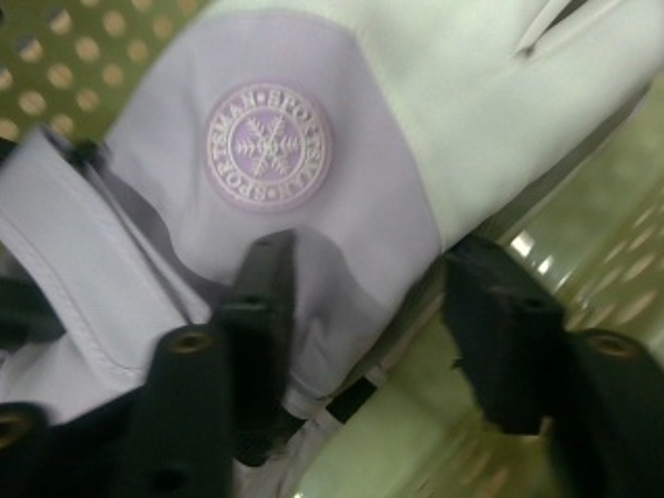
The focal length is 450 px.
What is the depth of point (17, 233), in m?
0.091
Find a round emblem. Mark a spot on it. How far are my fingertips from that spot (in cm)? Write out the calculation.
Where the fingertips would meet: pixel (362, 283), depth ~ 11.2 cm
Round emblem: pixel (268, 150), depth ~ 9.7 cm
Forward = object depth - fingertip depth = 9.7 - 11.2 = -1.5 cm
Right of the fingertips ~ -2.1 cm
Down from the fingertips ~ -3.0 cm
Distance = sqrt(forward**2 + right**2 + down**2) = sqrt((-1.5)**2 + (-2.1)**2 + (-3.0)**2) = 4.0 cm
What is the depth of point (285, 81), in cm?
9.8
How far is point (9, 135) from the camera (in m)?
0.177
